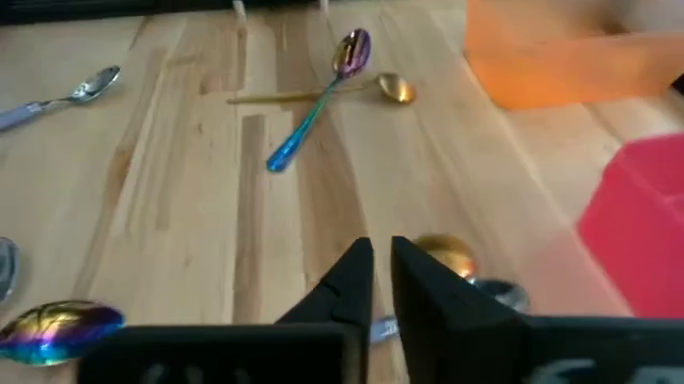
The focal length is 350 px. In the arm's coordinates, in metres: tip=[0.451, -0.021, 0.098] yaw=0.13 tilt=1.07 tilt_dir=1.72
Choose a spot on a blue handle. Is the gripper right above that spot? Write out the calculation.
Blue handle: pixel (310, 115)
Spot straight below the gripper: (371, 354)
Gap right in the picture ≈ -0.048 m
Gap up in the picture ≈ 0.197 m
Picture right, in the arm's axes = (cos(yaw), sin(yaw)) = (cos(0.13), sin(0.13)) = (0.992, 0.130)
Picture up, in the arm's axes = (-sin(yaw), cos(yaw)) = (-0.130, 0.992)
Move = gap right × picture right + gap up × picture up = -0.048 × (0.992, 0.130) + 0.197 × (-0.130, 0.992) = (-0.073, 0.189) m
Target = tip + move = (0.451, -0.021) + (-0.073, 0.189) = (0.378, 0.168) m
Length of the move = √((-0.073)² + 0.189²) = 0.203 m
Lined up (within 0.02 m)? 0.203 ≥ 0.02, so no
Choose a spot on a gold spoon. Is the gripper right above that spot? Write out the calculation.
Gold spoon: pixel (321, 94)
Spot straight below the gripper: (371, 354)
Gap right in the picture ≈ -0.040 m
Gap up in the picture ≈ 0.231 m
Picture right, in the arm's axes = (cos(yaw), sin(yaw)) = (cos(0.13), sin(0.13)) = (0.992, 0.130)
Picture up, in the arm's axes = (-sin(yaw), cos(yaw)) = (-0.130, 0.992)
Move = gap right × picture right + gap up × picture up = -0.040 × (0.992, 0.130) + 0.231 × (-0.130, 0.992) = (-0.070, 0.224) m
Target = tip + move = (0.451, -0.021) + (-0.070, 0.224) = (0.381, 0.203) m
Length of the move = √((-0.070)² + 0.224²) = 0.235 m
Lined up (within 0.02 m)? 0.235 ≥ 0.02, so no
